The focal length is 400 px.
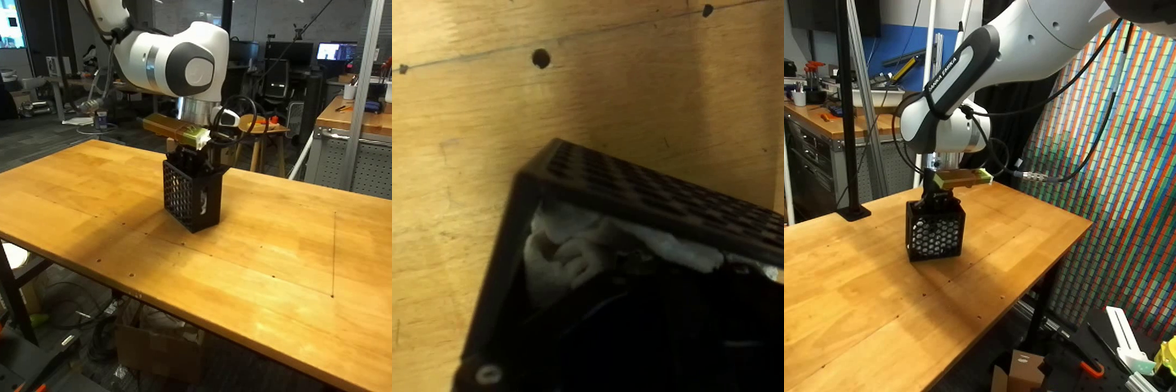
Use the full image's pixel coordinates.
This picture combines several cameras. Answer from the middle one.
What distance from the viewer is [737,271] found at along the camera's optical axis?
124 mm

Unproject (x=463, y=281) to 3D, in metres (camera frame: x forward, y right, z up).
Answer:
(0.235, -0.072, -0.049)

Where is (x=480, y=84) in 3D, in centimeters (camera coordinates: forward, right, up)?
(21.3, -5.5, 5.8)

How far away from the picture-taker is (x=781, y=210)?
23.0cm

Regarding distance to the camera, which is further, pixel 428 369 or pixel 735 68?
pixel 428 369

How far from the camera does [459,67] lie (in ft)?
0.691

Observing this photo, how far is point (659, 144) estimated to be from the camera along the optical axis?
22.0 cm

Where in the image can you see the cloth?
(579,256)

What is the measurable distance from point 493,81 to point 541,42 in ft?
0.105

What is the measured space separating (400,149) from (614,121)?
115 millimetres

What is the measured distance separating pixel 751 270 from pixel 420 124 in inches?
7.03

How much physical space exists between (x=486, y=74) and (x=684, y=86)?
10.4 centimetres

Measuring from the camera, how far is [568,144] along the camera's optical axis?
20.8 cm

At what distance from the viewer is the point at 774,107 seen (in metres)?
0.217

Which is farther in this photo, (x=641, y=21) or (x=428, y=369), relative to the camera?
(x=428, y=369)

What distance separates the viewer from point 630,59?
21.1cm

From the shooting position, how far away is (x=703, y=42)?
20.9cm
